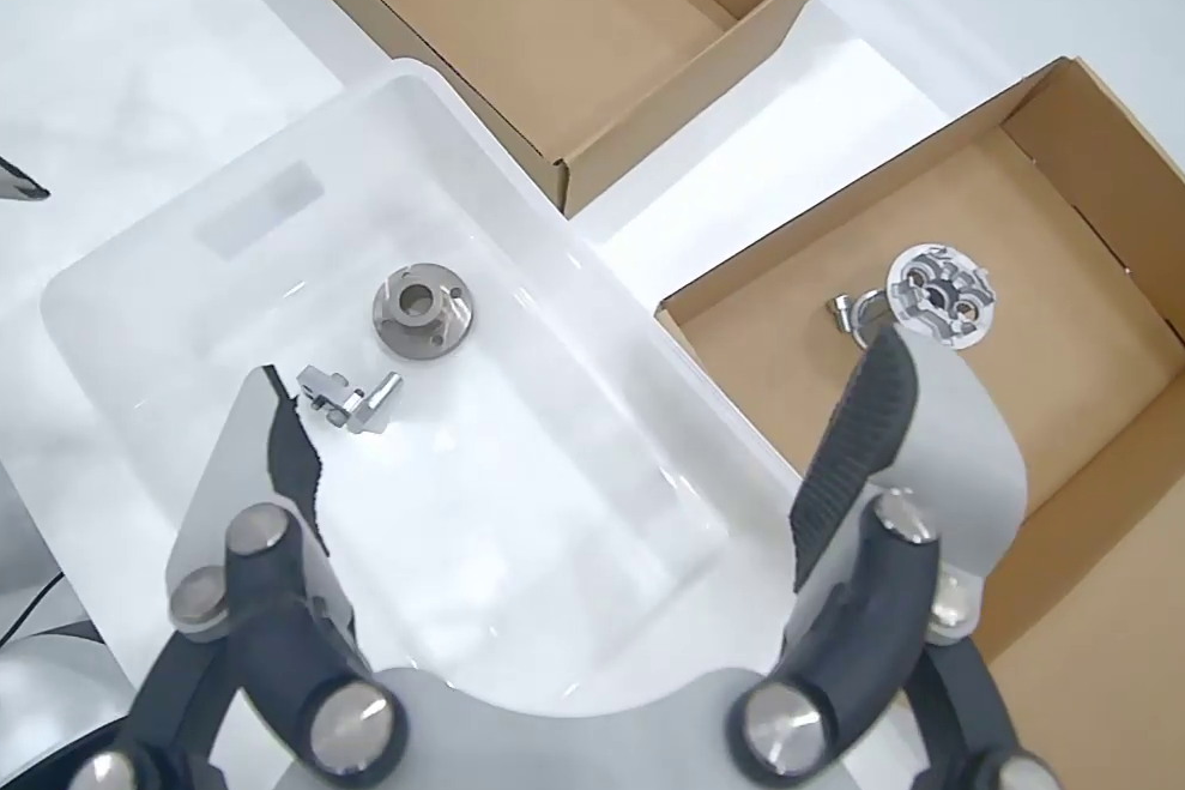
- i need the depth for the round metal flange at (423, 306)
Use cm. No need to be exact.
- 33 cm.
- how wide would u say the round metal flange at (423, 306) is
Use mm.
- Best guess: 56 mm.
